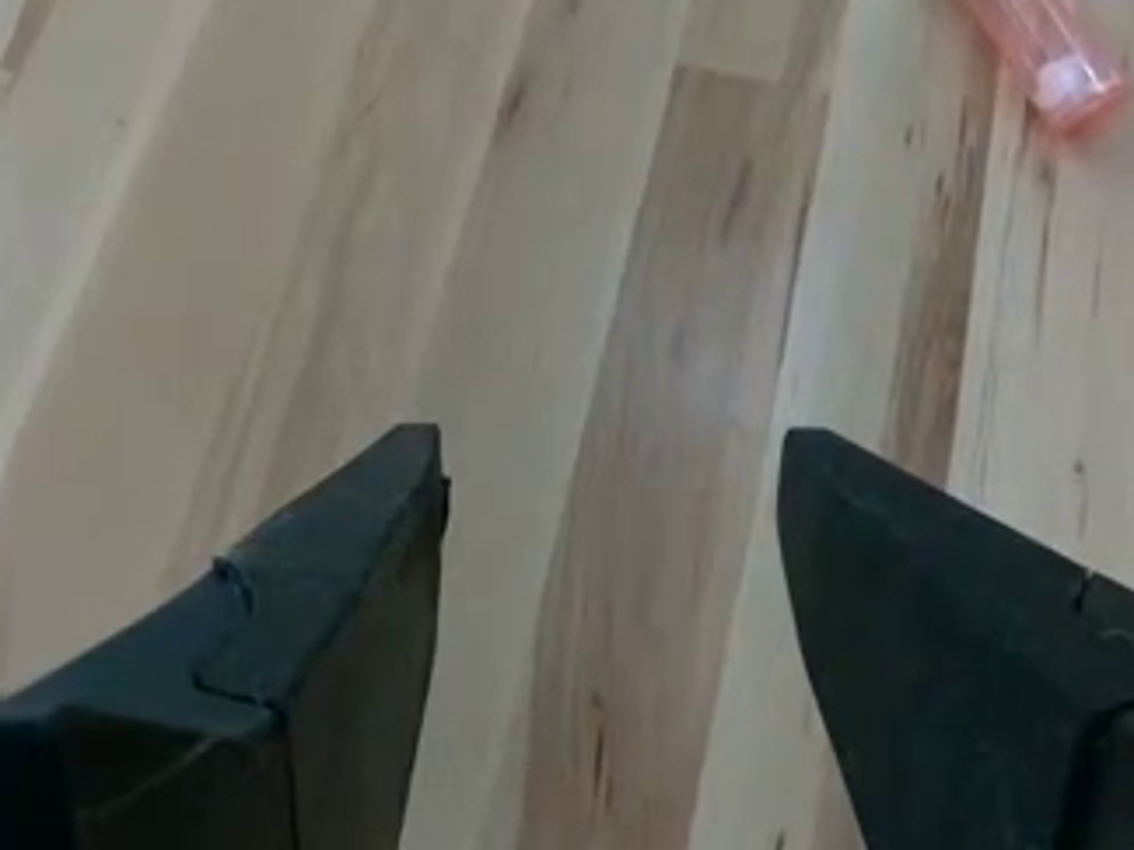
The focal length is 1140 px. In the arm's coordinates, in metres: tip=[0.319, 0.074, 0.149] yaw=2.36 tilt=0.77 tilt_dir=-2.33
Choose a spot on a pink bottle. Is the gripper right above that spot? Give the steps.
Pink bottle: pixel (1037, 15)
Where the gripper would land: (594, 661)
Error right in the image: about 0.122 m
Error up in the image: about 0.162 m
Image right, in the arm's axes = (cos(yaw), sin(yaw)) = (cos(2.36), sin(2.36)) = (-0.710, 0.704)
Image up, in the arm's axes = (-sin(yaw), cos(yaw)) = (-0.704, -0.710)
Move = error right * image right + error up * image up = 0.122 * (-0.710, 0.704) + 0.162 * (-0.704, -0.710) = (-0.201, -0.029) m
Target = tip + move = (0.319, 0.074) + (-0.201, -0.029) = (0.118, 0.045) m
Distance to move = sqrt((-0.201)^2 + (-0.029)^2) = 0.203 m
Lined up (within 0.02 m)? 0.203 >= 0.02, so no
